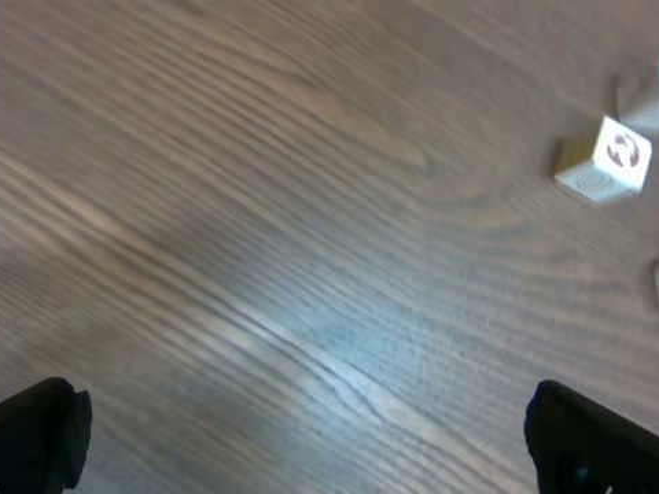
| the cream lettered block at <603, 159>_width (mm) | 45 |
